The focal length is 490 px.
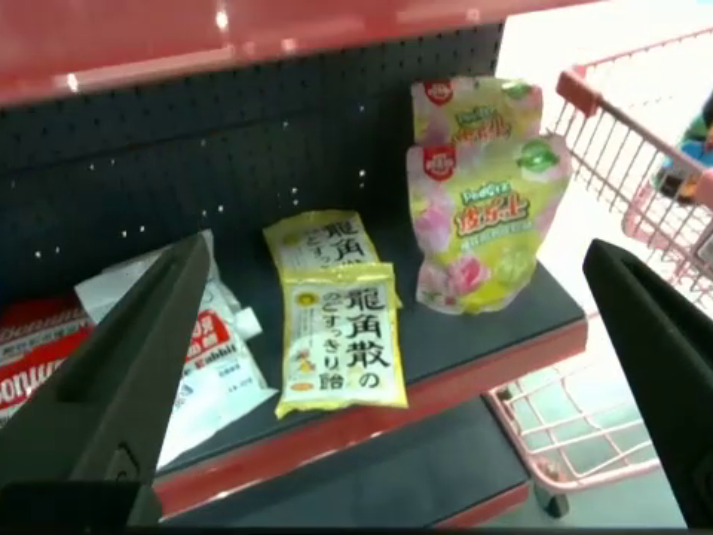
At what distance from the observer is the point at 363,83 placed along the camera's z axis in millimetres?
588

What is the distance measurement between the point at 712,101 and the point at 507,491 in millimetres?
662

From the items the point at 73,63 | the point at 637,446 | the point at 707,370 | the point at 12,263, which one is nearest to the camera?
the point at 707,370

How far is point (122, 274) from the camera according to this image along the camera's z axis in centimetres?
53.5

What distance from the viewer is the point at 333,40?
0.197m

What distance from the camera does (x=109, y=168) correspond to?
1.765ft

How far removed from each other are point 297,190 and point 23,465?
0.604m

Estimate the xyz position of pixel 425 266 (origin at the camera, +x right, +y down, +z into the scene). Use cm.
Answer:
(7.9, 0.0, 55.5)

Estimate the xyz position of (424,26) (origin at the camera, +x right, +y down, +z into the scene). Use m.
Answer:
(0.029, -0.102, 0.206)

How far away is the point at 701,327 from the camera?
0.313ft

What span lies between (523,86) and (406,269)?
27.2 centimetres

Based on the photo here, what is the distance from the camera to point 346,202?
69.9cm

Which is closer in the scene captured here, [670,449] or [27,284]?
[670,449]

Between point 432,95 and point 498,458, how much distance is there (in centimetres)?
63.9

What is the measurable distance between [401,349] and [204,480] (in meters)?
0.242

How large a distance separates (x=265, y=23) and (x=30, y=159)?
0.434 m

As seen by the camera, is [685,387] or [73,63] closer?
[685,387]

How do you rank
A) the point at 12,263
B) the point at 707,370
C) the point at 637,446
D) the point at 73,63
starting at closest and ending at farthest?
the point at 707,370 < the point at 73,63 < the point at 12,263 < the point at 637,446

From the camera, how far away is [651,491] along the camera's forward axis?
0.957 meters

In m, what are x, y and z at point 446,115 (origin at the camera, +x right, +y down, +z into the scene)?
(0.110, -0.185, 0.595)

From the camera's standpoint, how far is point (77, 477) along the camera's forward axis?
0.067 meters

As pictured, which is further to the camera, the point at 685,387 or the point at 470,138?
the point at 470,138

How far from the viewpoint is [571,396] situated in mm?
1069
